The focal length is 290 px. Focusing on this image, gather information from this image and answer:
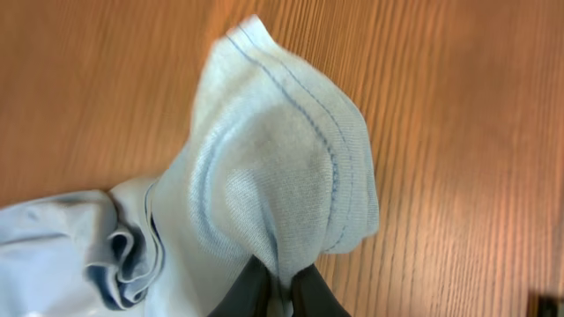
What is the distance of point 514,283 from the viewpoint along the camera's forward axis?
27.4cm

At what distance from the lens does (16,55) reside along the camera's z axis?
295mm

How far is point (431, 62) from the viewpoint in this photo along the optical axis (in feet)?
0.958

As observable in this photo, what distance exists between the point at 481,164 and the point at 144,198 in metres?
0.332

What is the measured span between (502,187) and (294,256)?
292 millimetres

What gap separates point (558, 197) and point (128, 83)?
44.7 centimetres

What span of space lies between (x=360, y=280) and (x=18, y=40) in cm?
42.8

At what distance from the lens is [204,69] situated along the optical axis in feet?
0.950

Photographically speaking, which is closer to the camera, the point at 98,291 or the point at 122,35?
the point at 98,291

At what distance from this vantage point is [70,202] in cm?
26.8

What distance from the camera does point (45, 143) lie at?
28.8cm

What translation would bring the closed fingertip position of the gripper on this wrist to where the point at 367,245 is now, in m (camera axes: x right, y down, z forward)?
(0.087, 0.051, 0.184)

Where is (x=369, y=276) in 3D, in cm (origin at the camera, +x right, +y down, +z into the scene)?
(8.8, 11.5, 27.7)

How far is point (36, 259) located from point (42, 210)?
0.147 ft

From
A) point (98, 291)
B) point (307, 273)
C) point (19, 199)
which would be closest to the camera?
point (307, 273)

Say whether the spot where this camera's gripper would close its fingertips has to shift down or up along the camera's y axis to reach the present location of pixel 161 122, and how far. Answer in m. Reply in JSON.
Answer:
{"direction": "up", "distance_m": 0.070}

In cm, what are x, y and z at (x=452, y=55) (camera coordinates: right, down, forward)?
(17.9, -10.5, 29.2)

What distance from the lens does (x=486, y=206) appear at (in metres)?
0.281

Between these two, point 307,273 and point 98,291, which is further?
point 98,291

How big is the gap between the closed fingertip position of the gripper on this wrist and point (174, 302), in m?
0.219

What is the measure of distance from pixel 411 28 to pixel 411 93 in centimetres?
6.9

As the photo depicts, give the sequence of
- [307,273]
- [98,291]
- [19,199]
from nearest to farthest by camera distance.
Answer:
[307,273], [98,291], [19,199]

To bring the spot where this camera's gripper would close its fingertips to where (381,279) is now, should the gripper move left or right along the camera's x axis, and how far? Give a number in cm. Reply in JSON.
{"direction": "right", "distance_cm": 9.9}

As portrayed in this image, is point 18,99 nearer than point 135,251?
No

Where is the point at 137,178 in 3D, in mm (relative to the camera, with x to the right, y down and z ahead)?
(-141, 21, 283)

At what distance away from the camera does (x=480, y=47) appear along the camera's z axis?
293mm

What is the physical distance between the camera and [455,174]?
0.283 metres
